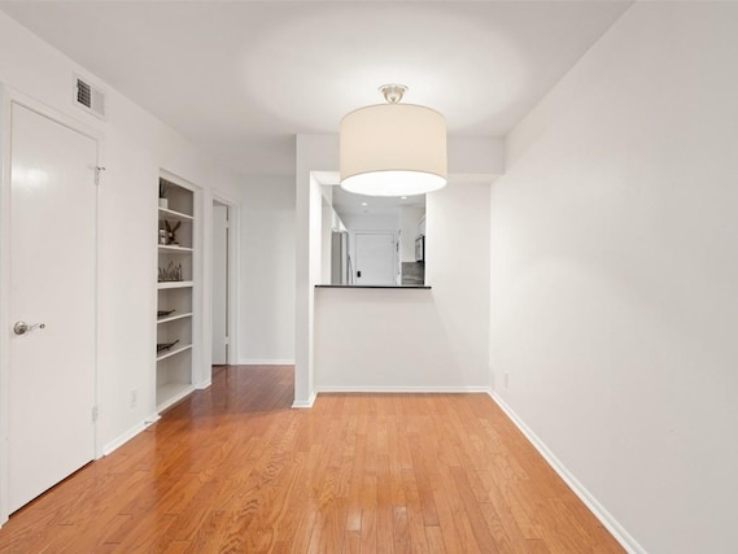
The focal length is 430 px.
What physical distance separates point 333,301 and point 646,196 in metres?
3.08

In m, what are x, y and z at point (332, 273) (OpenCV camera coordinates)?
(-0.55, -0.06, 6.68)

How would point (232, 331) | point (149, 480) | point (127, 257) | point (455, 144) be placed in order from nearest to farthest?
point (149, 480) < point (127, 257) < point (455, 144) < point (232, 331)

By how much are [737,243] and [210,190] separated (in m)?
4.42

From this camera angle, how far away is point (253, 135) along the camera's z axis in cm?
395

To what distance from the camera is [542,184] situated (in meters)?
2.98

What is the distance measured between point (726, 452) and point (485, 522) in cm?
112

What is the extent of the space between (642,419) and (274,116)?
3119mm

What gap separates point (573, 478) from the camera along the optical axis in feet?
7.83

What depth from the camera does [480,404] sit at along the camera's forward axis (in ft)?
13.0

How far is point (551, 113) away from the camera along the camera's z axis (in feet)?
9.24

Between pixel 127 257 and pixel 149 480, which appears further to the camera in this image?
pixel 127 257

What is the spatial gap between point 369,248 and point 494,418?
5677 millimetres

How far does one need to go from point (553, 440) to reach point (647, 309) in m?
1.32

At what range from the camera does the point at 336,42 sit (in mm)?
2329

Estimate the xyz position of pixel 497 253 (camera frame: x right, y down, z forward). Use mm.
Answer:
(1230, -223, 4101)

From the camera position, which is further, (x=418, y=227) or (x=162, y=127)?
(x=418, y=227)

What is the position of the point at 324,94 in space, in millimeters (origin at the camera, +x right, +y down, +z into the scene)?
(-297, -1246, 2974)

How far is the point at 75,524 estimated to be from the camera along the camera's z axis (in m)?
2.12

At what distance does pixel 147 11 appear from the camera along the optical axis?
212 cm

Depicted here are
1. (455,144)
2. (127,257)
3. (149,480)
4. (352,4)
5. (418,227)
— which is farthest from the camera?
(418,227)

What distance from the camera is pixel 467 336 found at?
4.36 metres

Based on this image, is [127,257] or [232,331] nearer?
[127,257]
